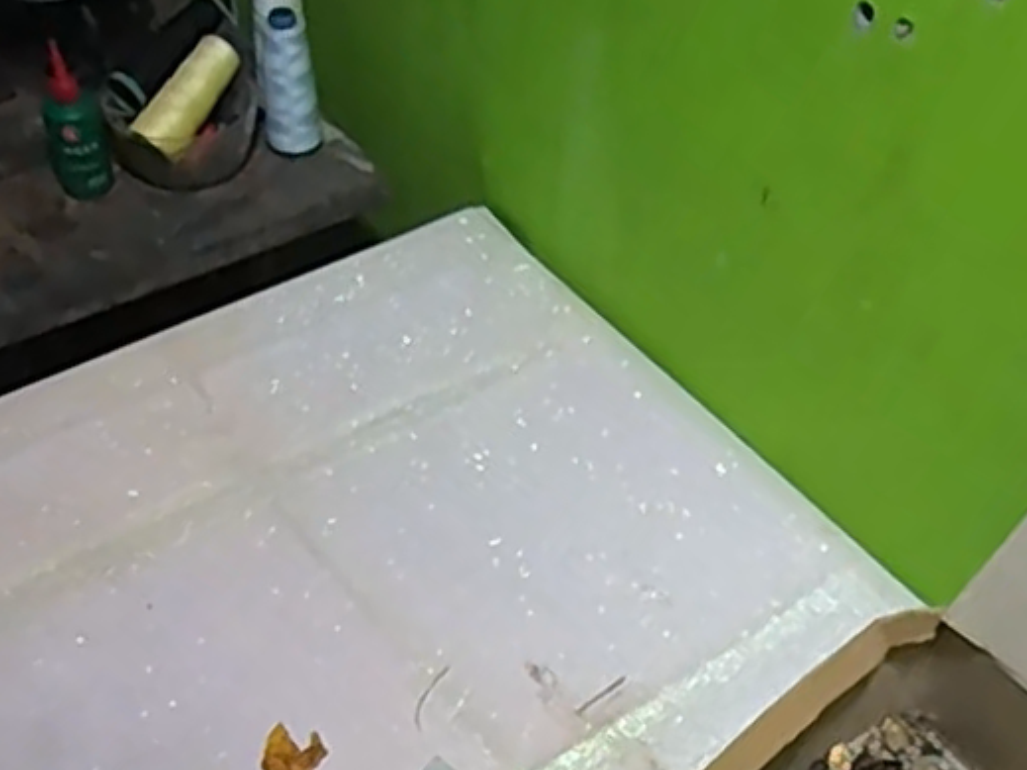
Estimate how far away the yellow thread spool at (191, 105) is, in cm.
92.8
